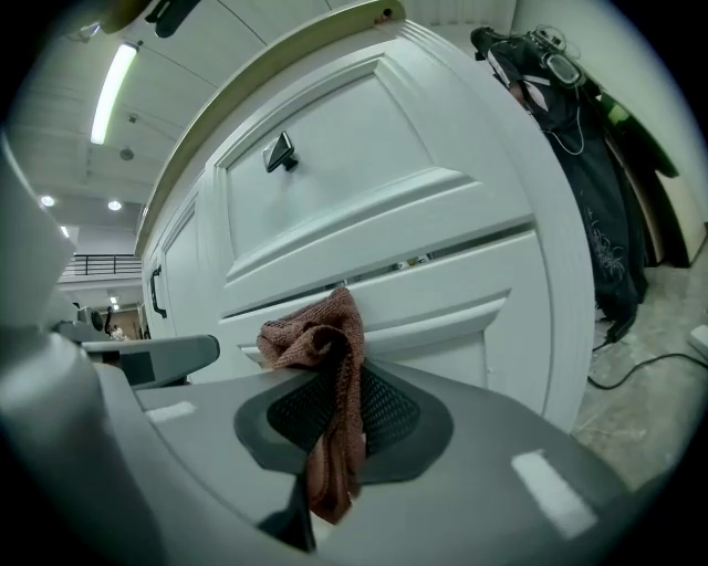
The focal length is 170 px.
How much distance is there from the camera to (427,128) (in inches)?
3.42

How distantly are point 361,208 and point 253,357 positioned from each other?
0.551 feet

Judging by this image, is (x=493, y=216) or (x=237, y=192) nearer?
(x=493, y=216)

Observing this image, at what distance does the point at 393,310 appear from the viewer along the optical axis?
100 millimetres

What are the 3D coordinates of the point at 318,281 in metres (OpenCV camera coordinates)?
(-0.025, 0.003, 0.115)

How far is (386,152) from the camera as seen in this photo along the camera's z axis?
9.9 cm

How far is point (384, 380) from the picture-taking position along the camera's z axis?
76 mm

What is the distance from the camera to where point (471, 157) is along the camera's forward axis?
7.9cm

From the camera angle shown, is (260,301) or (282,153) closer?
(282,153)

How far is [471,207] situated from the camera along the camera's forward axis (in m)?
0.082

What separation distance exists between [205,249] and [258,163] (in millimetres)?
126

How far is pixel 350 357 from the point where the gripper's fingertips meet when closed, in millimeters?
12

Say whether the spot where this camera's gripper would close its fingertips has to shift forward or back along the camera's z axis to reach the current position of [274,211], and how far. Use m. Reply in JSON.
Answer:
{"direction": "forward", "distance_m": 0.027}

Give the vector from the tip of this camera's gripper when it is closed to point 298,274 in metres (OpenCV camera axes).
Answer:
(-0.034, -0.055, 0.014)

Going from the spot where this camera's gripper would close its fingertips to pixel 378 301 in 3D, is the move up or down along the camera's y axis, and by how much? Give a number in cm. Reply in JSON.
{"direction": "up", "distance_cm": 3.8}

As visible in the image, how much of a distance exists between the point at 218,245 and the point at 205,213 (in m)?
0.066

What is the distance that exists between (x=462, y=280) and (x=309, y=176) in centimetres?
13.4

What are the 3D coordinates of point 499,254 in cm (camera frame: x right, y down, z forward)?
(8.5, -1.3, 7.9)

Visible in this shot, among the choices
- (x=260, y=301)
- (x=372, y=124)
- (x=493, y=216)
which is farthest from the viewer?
(x=260, y=301)

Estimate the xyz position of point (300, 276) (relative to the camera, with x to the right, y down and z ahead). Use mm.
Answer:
(-39, 0, 120)

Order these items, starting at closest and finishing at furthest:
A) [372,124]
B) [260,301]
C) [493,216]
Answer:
[493,216] → [372,124] → [260,301]

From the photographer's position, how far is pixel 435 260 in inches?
3.66

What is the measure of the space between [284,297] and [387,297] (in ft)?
0.261

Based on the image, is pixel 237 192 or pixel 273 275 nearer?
pixel 273 275

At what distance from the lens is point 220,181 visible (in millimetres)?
155

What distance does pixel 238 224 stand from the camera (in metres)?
0.149

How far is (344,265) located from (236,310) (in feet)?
0.419
